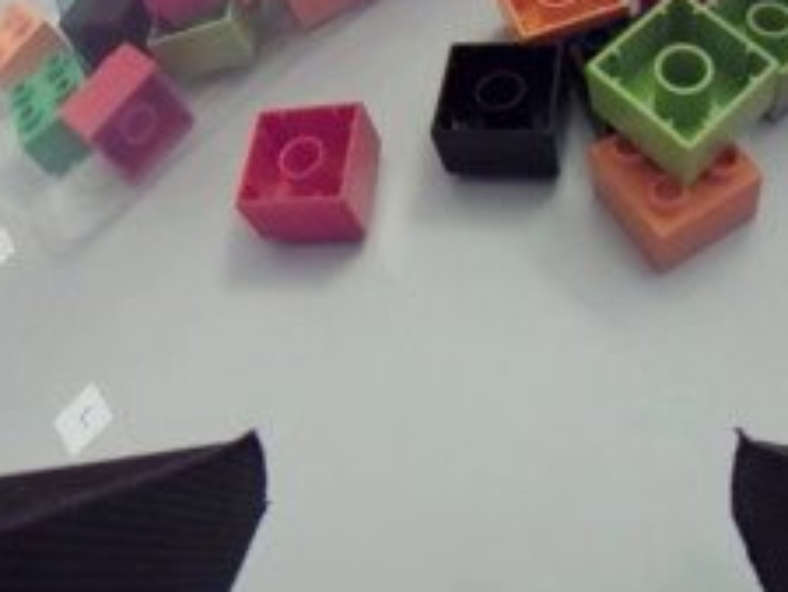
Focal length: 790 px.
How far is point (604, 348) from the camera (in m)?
0.191
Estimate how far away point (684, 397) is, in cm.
18.1
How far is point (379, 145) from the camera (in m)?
0.225
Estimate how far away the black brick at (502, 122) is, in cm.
21.9
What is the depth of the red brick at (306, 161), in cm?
21.9
